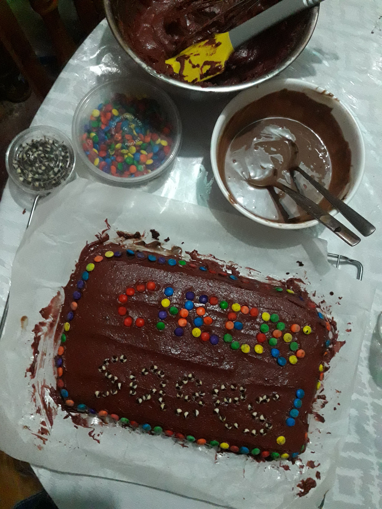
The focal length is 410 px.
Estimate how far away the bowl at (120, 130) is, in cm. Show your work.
Edge pixels: (71, 130), (181, 130)
True span ≈ 12.5 cm
Span in pixels = 181 - 71 = 110 px
Depth = focal length * true span / span in pixels = 410 * 12.5 / 110 = 46.6 cm
